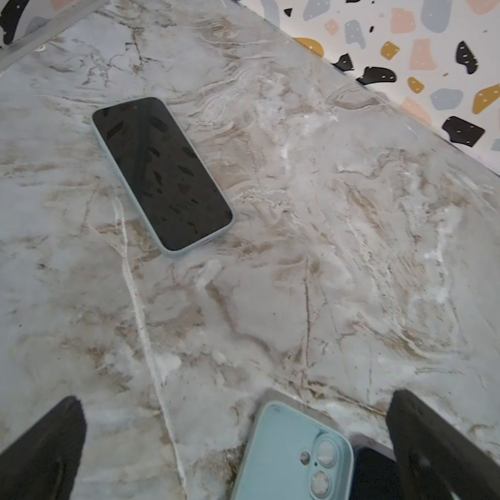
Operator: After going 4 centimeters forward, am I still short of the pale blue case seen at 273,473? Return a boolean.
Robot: true
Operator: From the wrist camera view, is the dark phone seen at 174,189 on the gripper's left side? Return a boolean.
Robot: true
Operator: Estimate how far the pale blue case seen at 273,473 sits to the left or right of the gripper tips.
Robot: About 28 millimeters to the right.
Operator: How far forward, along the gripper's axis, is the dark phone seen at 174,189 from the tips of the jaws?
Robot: That'd be 202 millimeters.
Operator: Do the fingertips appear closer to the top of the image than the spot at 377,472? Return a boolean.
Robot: True.
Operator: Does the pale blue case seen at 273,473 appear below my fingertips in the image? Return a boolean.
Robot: True.
